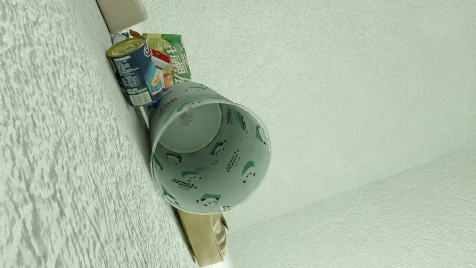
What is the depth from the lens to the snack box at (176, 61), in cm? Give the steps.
Edge pixels: (152, 33), (169, 87)
True size parallel to the image plane ≈ 14.8 cm
Size in pixels = √((169 - 152)² + (87 - 33)²) = 57 px
Focal length ≈ 430 px
Depth = focal length × true size / size in pixels = 430 × 14.8 / 57 = 111.6 cm
